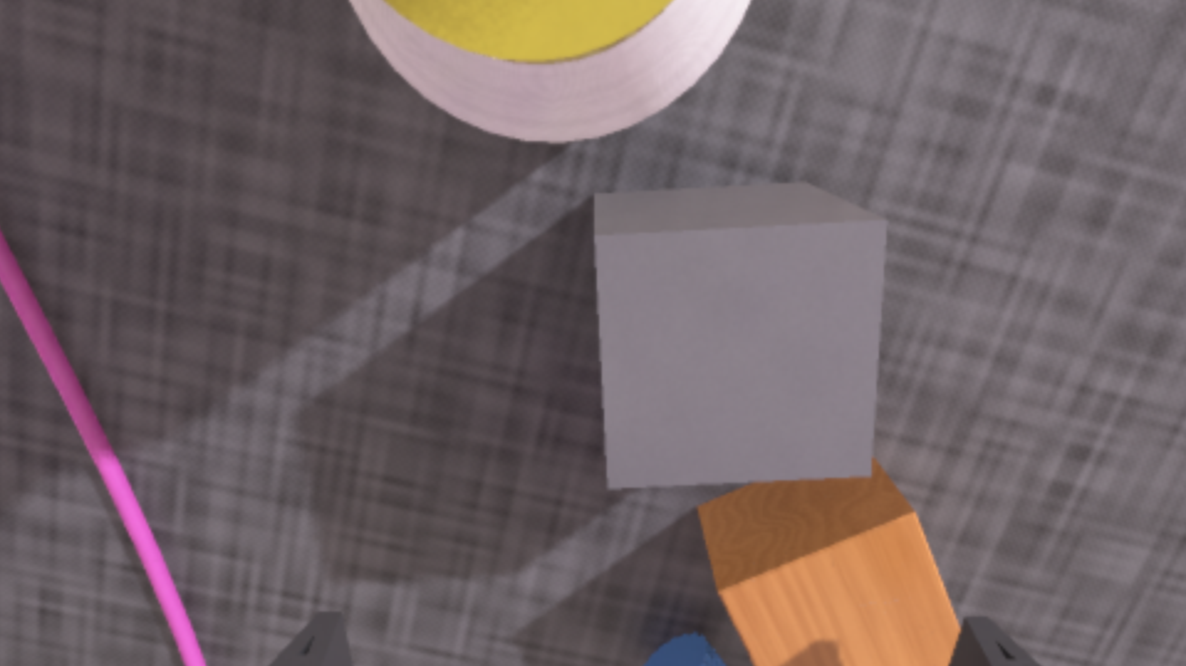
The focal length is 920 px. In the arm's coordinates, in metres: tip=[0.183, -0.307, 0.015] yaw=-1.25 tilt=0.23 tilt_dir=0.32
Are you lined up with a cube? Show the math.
Cube: at (830, 595)
Going straight down, the gripper lands at: (638, 508)
Gap right in the image ≈ 0.034 m
Gap up in the image ≈ 0.000 m
Image right, in the arm's axes = (cos(yaw), sin(yaw)) = (cos(-1.25), sin(-1.25)) = (0.315, -0.949)
Image up, in the arm's axes = (-sin(yaw), cos(yaw)) = (0.949, 0.315)
Move = gap right × image right + gap up × image up = 0.034 × (0.315, -0.949) + 0.000 × (0.949, 0.315) = (0.011, -0.032) m
Goal = tip + move = (0.183, -0.307) + (0.011, -0.032) = (0.194, -0.339) m
Distance to move = √(0.011² + (-0.032)²) = 0.034 m
Lined up (within 0.02 m)? 0.034 ≥ 0.02, so no
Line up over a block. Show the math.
Block: at (736, 333)
Going straight down, the gripper lands at: (638, 508)
Gap right in the image ≈ 0.012 m
Gap up in the image ≈ 0.054 m
Image right, in the arm's axes = (cos(yaw), sin(yaw)) = (cos(-1.25), sin(-1.25)) = (0.315, -0.949)
Image up, in the arm's axes = (-sin(yaw), cos(yaw)) = (0.949, 0.315)
Move = gap right × image right + gap up × image up = 0.012 × (0.315, -0.949) + 0.054 × (0.949, 0.315) = (0.055, 0.006) m
Goal = tip + move = (0.183, -0.307) + (0.055, 0.006) = (0.238, -0.301) m
Distance to move = √(0.055² + 0.006²) = 0.055 m
Lined up to begin with (within 0.02 m)? 0.055 ≥ 0.02, so no
